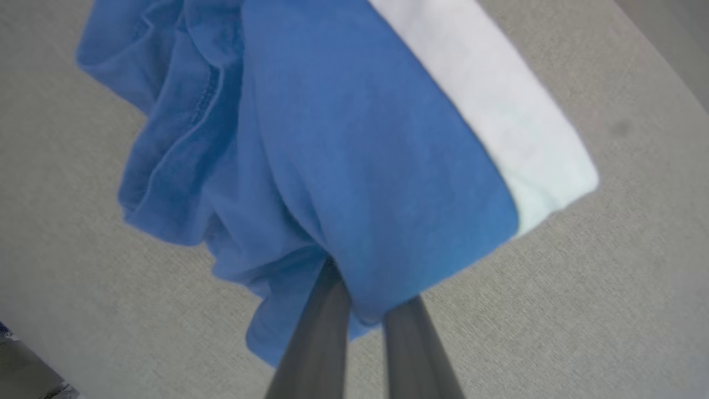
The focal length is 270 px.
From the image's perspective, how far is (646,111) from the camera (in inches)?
7.86

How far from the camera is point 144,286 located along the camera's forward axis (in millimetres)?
162

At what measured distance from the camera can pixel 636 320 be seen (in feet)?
0.61

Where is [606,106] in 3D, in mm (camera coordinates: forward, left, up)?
(193, -183, 67)

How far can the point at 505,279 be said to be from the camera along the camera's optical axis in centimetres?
17.5

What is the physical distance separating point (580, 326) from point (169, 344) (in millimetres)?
267

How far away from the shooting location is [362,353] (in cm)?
16.8

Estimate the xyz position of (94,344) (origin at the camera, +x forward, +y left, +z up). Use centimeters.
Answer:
(16.4, 16.3, -9.2)

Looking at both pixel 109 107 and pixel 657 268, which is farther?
pixel 657 268

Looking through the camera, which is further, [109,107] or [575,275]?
[575,275]

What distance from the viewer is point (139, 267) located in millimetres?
161

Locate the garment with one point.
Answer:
(355, 167)

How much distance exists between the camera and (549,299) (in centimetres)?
17.8

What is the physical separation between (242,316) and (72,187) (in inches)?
5.03

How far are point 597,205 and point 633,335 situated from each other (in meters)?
0.10

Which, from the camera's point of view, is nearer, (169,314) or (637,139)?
(169,314)

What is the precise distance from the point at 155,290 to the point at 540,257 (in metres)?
0.24

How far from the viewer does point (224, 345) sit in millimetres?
164
